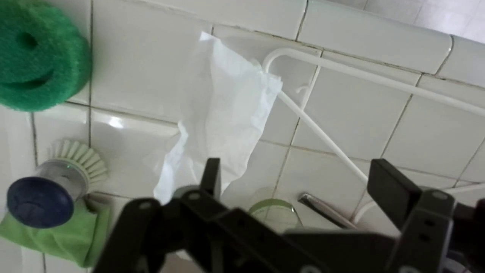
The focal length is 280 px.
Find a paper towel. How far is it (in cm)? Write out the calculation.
Location: (235, 110)
Edge pixels: (180, 116), (254, 148)
Span in the image = √((254 - 180)² + (148 - 116)²) = 81 px
Real span ≈ 8.8 cm
Distance = focal length × real span / span in the image = 280 × 8.8 / 81 = 30.4 cm
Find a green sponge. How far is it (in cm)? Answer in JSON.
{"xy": [42, 57], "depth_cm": 23.5}
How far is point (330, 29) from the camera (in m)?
0.270
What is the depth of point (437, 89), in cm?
29.9
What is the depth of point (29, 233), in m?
0.310
